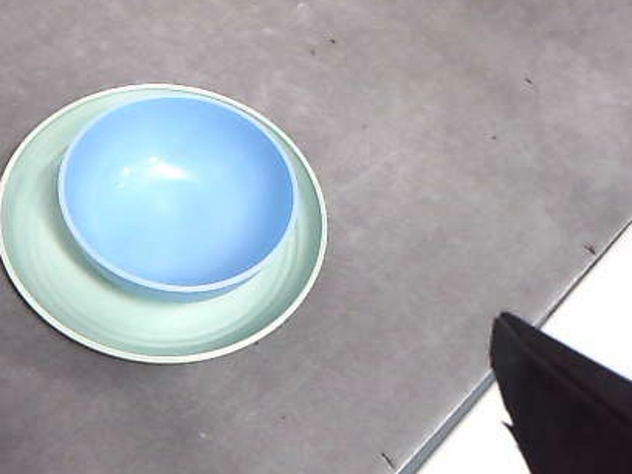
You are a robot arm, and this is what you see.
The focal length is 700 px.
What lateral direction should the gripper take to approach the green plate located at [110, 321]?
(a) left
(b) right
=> (a)
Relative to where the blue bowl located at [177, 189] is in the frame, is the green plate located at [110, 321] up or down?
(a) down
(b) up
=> (a)
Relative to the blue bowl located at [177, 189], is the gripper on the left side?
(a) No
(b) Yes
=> (a)
